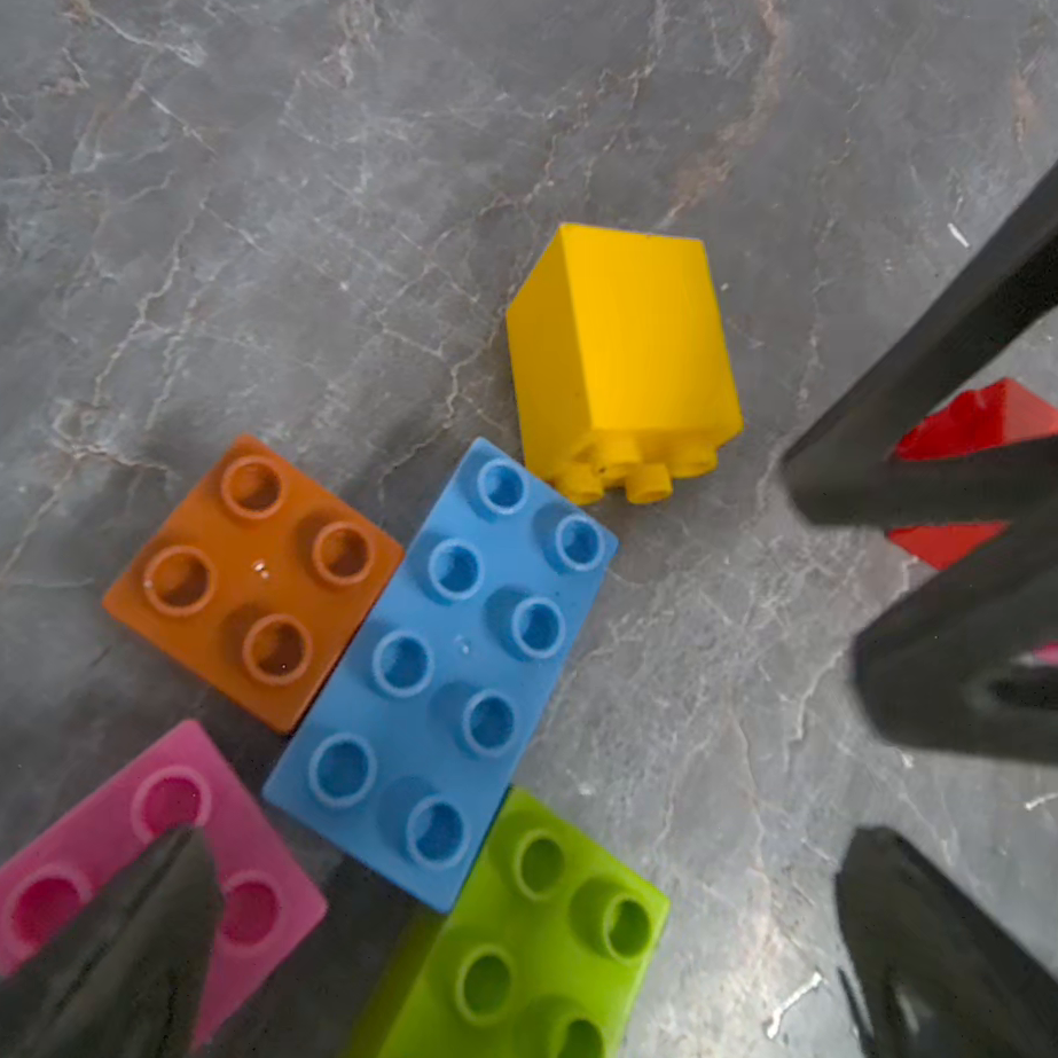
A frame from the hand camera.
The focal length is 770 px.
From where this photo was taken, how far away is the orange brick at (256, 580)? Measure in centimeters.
The depth is 11.5 centimeters.
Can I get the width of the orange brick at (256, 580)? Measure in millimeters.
Somewhere near 31 millimeters.
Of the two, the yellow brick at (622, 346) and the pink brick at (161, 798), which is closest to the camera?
The closer one is the pink brick.
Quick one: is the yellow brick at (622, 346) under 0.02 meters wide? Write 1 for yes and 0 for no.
0
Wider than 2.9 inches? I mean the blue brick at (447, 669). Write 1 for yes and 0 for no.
0
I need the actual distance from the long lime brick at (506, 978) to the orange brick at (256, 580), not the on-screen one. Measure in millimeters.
Around 64 millimeters.
